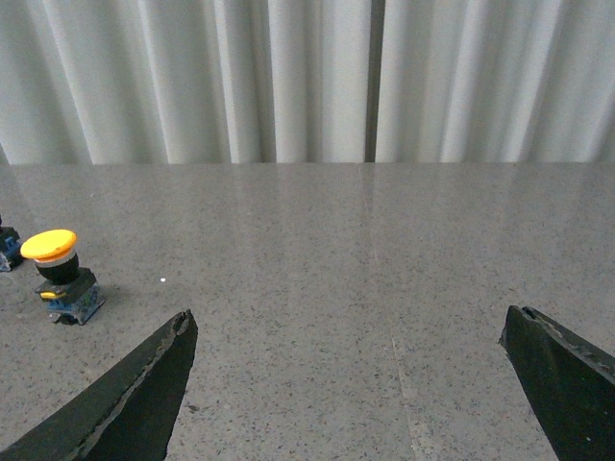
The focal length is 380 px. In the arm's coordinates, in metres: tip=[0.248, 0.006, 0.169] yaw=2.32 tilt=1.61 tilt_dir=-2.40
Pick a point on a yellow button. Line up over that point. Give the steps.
Yellow button: at (50, 245)
Where the gripper would land: below the image
Offset right in the image ~ -0.215 m
Offset up in the image ~ 0.183 m
Image right, in the arm's axes = (cos(yaw), sin(yaw)) = (cos(2.32), sin(2.32)) = (-0.681, 0.732)
Image up, in the arm's axes = (-sin(yaw), cos(yaw)) = (-0.732, -0.681)
Move = offset right * image right + offset up * image up = -0.215 * (-0.681, 0.732) + 0.183 * (-0.732, -0.681) = (0.012, -0.282) m
Goal = tip + move = (0.248, 0.006) + (0.012, -0.282) = (0.260, -0.276) m
Distance to move = sqrt(0.012**2 + (-0.282)**2) = 0.282 m
Lined up already (within 0.02 m)? 0.282 >= 0.02, so no
